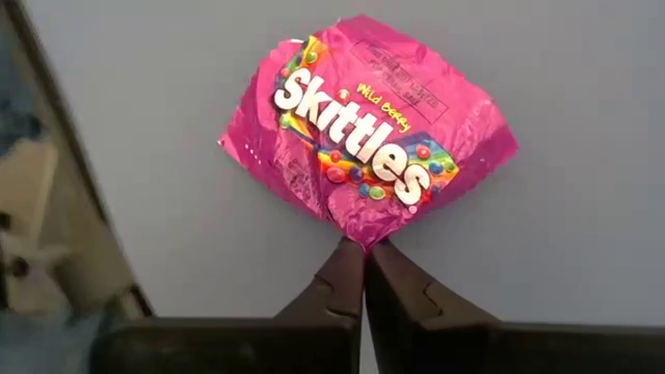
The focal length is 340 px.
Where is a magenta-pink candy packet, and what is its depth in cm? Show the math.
Pixel: (366, 131)
Endpoints: (270, 54), (450, 200)
Span in pixels = √((450 − 270)² + (200 − 54)²) = 232 px
Actual span ≈ 7.5 cm
Distance from the camera = focal length × actual span / span in pixels = 340 × 7.5 / 232 = 11.0 cm
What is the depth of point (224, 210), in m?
0.132
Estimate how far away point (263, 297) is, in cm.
13.2
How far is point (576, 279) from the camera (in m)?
0.118
